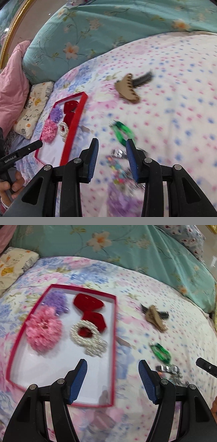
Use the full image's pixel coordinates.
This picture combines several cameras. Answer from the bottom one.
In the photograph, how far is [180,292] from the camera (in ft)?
1.744

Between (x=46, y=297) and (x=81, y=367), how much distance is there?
0.221 meters

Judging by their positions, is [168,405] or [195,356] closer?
[168,405]

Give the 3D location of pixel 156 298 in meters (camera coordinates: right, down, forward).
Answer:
(0.231, -0.169, 0.435)

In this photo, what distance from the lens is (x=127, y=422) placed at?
5.83 inches

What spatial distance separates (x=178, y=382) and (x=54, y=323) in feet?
1.172

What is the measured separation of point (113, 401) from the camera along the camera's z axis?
0.522ft

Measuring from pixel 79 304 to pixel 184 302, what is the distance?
0.627m

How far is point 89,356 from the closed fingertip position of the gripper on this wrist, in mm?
93

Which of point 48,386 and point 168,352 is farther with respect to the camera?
point 168,352

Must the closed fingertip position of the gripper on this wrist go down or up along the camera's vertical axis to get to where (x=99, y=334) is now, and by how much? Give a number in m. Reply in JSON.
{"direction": "up", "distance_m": 0.035}

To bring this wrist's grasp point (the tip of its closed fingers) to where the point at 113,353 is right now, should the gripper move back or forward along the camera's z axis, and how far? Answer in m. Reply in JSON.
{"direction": "forward", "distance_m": 0.084}

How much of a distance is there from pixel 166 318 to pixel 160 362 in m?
0.204

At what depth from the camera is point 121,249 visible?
34.6 cm

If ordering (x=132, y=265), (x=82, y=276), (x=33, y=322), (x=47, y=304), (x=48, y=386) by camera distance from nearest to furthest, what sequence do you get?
(x=48, y=386)
(x=33, y=322)
(x=47, y=304)
(x=82, y=276)
(x=132, y=265)

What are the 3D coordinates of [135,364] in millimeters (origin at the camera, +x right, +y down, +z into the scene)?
(64, 75, 230)

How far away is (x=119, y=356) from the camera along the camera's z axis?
0.232 meters

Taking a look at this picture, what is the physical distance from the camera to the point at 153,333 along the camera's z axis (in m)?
0.309

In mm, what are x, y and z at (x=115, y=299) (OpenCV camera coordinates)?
(22, -103, 299)

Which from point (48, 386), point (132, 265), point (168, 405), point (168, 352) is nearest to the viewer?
point (168, 405)

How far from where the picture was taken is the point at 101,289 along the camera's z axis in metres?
0.341

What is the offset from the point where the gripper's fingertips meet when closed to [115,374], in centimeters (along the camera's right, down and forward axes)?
(0.9, 5.0, 7.6)

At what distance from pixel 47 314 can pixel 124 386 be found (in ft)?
0.727

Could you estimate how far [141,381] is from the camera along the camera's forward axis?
0.693 feet

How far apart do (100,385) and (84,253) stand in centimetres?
50.6

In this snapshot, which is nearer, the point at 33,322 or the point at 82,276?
the point at 33,322

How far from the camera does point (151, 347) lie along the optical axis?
278 mm
